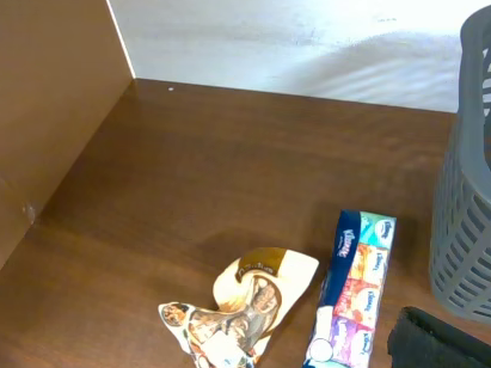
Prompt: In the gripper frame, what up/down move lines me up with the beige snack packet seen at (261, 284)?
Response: 265 mm down

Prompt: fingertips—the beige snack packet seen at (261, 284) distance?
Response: 443 mm

